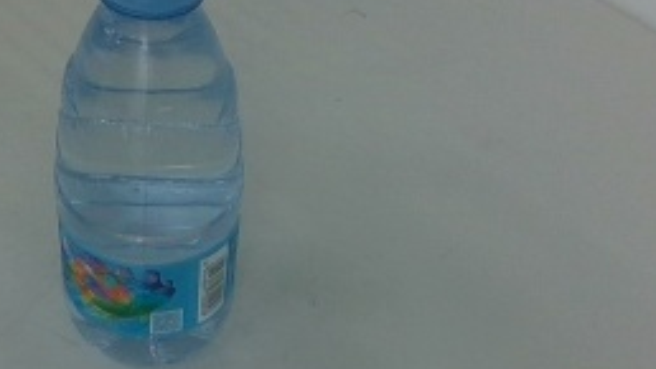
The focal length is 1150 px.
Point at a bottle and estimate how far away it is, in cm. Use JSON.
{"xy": [151, 148], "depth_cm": 35.2}
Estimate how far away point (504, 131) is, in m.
0.557
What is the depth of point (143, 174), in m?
0.358
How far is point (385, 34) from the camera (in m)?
0.604
